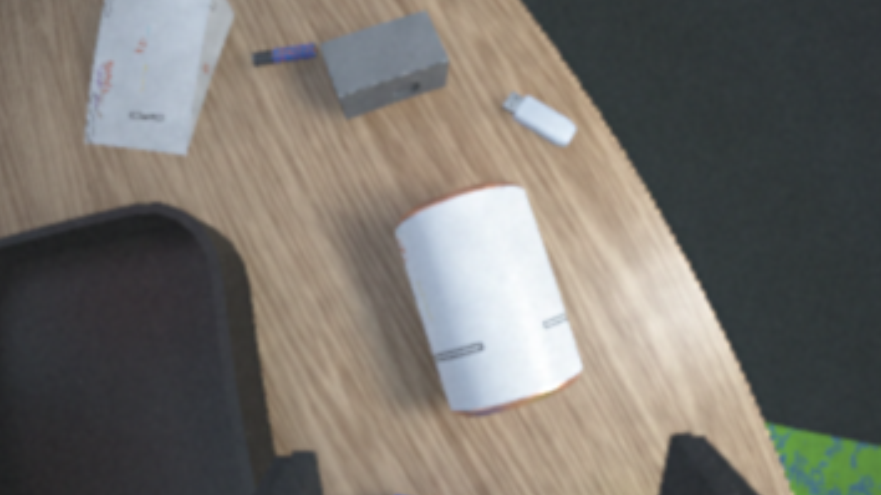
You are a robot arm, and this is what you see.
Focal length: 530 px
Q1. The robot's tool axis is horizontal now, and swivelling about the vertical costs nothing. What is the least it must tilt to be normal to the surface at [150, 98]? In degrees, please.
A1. 68 degrees

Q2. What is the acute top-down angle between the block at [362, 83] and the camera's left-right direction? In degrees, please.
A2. 21 degrees

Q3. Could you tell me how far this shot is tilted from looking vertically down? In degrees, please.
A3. 10 degrees

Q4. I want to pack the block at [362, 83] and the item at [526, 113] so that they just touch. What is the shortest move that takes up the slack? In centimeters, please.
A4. 4.0 centimetres

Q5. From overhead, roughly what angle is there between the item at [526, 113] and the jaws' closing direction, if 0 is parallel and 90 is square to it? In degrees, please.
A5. 33 degrees

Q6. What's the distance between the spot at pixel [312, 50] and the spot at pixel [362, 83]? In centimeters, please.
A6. 6.1 centimetres

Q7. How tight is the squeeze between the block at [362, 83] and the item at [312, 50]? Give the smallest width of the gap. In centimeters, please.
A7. 1.2 centimetres

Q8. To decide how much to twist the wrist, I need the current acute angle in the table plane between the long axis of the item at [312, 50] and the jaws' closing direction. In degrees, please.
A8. 4 degrees

